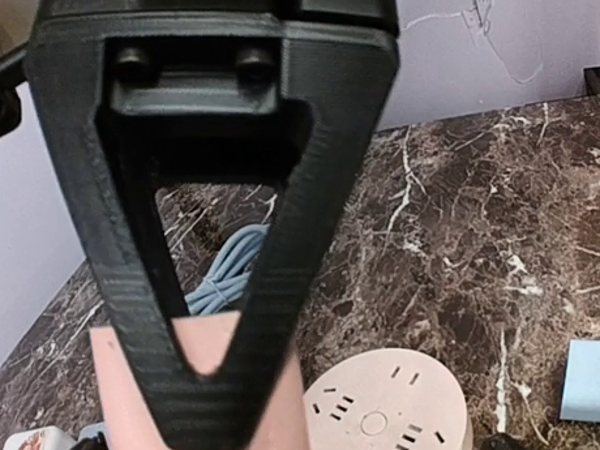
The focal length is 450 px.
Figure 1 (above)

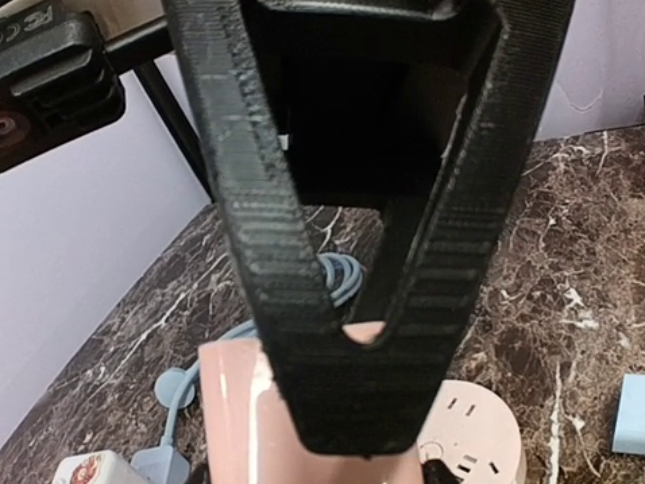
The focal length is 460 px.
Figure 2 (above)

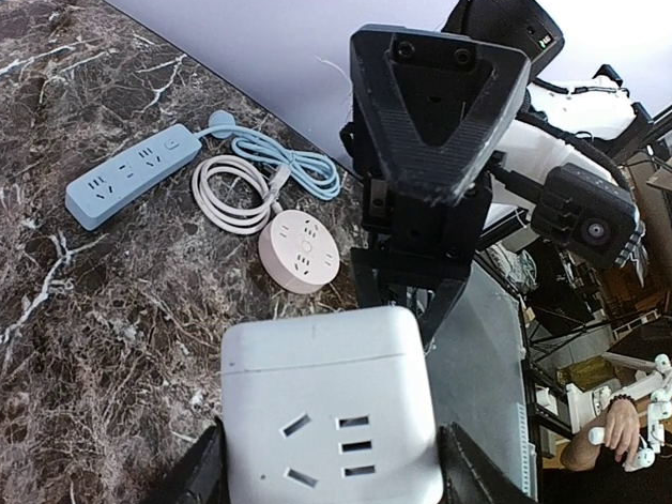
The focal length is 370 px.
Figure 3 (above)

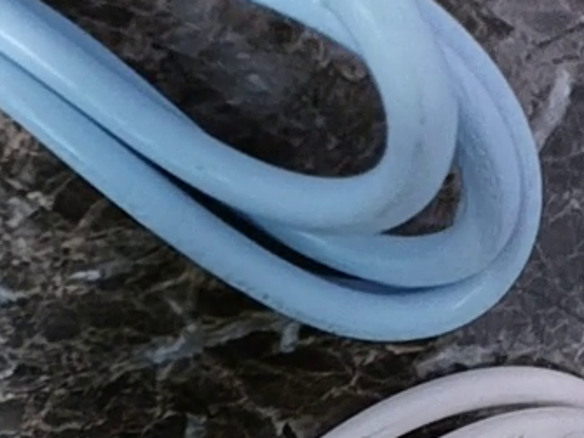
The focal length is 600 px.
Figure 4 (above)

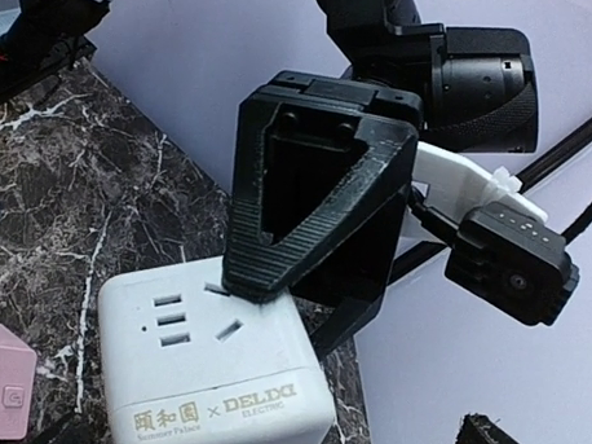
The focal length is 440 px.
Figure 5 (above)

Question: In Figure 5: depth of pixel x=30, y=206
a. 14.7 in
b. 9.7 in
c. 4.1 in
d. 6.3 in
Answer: a. 14.7 in

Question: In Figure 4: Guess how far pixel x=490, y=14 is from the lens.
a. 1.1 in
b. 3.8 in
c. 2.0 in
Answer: b. 3.8 in

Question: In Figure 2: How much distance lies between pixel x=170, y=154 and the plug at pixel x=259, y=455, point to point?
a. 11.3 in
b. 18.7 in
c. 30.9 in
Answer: c. 30.9 in

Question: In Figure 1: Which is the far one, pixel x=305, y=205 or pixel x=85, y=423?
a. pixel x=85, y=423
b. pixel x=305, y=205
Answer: a. pixel x=85, y=423

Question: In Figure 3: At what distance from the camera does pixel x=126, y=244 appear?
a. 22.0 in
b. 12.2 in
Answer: b. 12.2 in

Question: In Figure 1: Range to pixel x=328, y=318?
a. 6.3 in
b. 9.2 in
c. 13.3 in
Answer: c. 13.3 in

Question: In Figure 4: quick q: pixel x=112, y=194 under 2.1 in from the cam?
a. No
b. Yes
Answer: a. No

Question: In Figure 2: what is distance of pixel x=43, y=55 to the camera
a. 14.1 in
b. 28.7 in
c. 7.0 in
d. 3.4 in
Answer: d. 3.4 in

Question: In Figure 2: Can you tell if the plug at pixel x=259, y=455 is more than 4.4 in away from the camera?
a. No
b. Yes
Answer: a. No

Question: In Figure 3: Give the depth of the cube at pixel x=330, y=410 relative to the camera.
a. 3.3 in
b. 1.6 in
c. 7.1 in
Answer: a. 3.3 in

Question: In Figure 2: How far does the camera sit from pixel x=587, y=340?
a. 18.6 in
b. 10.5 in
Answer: b. 10.5 in

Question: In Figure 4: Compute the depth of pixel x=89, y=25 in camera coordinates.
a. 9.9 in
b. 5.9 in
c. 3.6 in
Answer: c. 3.6 in

